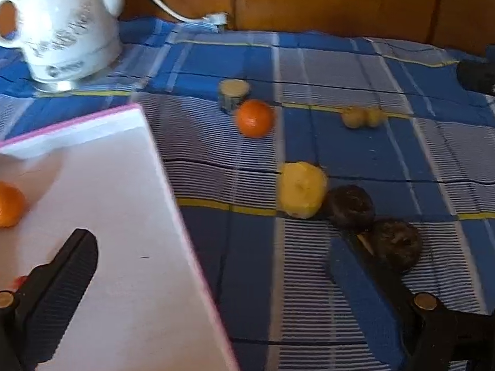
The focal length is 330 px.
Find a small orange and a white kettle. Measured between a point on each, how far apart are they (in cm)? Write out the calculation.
Small orange: at (255, 118), depth ~ 31.2 cm
White kettle: at (67, 27), depth ~ 37.4 cm
Difference in the image plane ~ 26.3 cm
Depth difference = 37.4 - 31.2 = 6.2 cm
Distance = sqrt(difference in the image plane**2 + depth difference**2) = sqrt(26.3**2 + 6.2**2) = 27.0 cm
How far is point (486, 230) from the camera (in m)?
0.22
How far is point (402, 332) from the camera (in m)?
0.06
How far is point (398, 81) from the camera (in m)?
0.41
